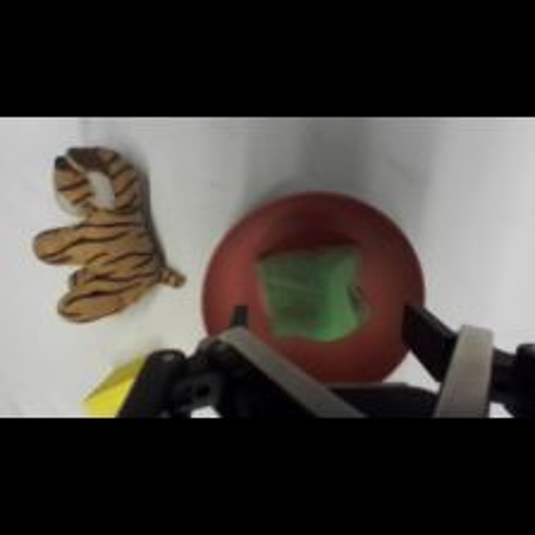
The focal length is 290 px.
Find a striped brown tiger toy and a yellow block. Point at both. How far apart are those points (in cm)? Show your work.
Striped brown tiger toy: at (113, 247), depth ≈ 22.1 cm
Yellow block: at (106, 402), depth ≈ 24.9 cm
Offset across the image ≈ 13.4 cm
Depth offset = 24.9 - 22.1 = 2.8 cm
Straight-line distance = sqrt(offset across the image^2 + depth offset^2) = sqrt(13.4^2 + 2.8^2) = 13.7 cm
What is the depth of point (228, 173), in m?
0.260
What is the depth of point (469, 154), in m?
0.255
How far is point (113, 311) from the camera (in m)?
0.229
